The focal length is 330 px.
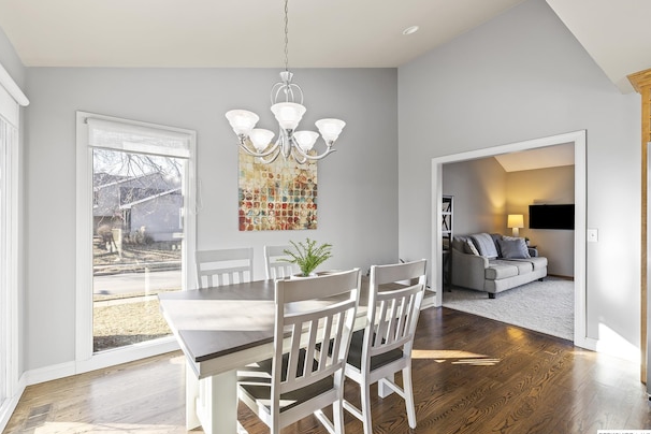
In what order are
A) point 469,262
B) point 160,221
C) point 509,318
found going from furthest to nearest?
point 469,262, point 509,318, point 160,221

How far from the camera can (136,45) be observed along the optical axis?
99.3 inches

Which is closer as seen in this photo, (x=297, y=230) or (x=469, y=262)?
(x=297, y=230)

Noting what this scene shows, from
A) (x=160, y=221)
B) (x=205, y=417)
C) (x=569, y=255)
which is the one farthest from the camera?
(x=569, y=255)

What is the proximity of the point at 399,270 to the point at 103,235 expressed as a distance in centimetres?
248

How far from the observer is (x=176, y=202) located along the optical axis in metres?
3.11

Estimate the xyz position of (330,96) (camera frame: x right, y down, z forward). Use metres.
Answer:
(0.07, -1.54, 4.21)

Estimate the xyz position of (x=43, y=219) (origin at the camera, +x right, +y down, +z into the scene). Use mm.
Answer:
(-2091, 22, 2476)

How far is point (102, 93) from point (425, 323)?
3862 millimetres

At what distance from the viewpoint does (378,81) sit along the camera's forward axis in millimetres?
4703

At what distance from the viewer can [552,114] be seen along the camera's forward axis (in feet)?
10.8

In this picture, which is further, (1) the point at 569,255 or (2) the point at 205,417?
(1) the point at 569,255

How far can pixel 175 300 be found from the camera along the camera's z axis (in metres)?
2.00

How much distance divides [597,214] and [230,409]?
3424 mm

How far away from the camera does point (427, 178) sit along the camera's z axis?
4526 millimetres

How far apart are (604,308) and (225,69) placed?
14.0 ft

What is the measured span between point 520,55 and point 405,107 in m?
1.58

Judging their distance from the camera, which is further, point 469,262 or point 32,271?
point 469,262

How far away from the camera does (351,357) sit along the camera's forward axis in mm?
1834

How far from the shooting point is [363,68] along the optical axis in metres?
4.52

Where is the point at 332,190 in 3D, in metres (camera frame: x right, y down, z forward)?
(0.09, -0.34, 4.24)

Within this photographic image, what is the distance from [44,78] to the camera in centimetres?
248

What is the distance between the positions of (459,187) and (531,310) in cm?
297
